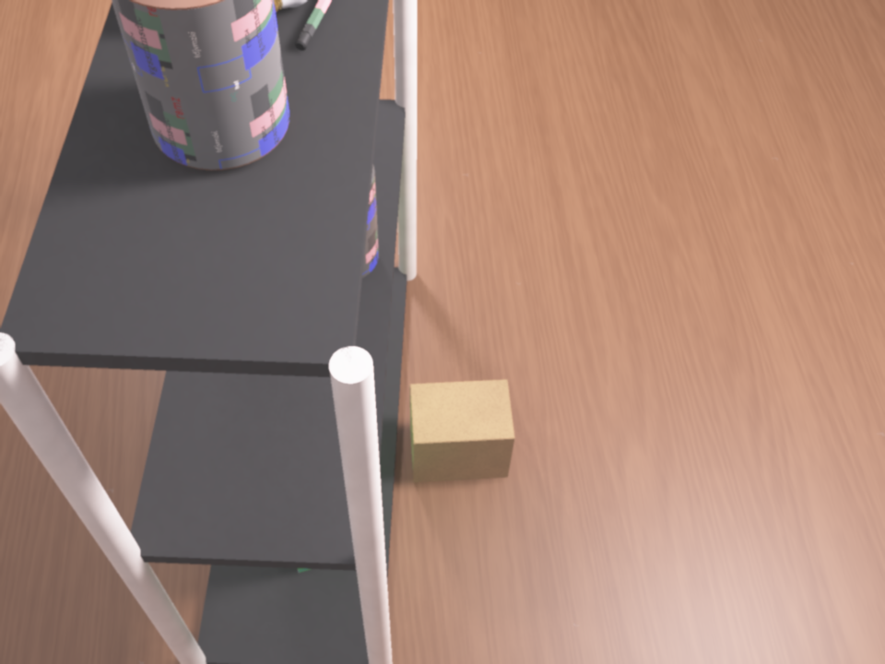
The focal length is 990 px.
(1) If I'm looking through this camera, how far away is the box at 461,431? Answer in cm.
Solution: 92.9
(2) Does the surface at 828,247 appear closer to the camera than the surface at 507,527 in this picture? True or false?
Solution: false
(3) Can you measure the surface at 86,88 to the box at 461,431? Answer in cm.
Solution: 49.0
